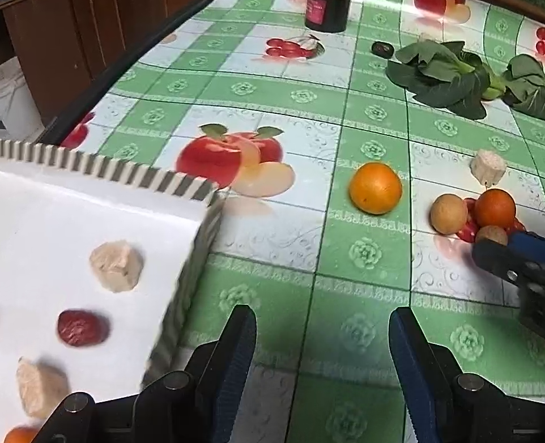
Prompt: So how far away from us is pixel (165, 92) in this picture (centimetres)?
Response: 31.9 centimetres.

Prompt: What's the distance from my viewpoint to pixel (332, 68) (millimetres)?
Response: 346 millimetres.

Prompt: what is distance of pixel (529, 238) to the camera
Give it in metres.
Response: 0.181 metres.

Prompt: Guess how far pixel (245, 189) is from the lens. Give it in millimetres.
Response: 243 millimetres.

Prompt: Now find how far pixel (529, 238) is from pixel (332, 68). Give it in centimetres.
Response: 26.2 centimetres.

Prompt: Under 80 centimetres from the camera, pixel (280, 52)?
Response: Yes.

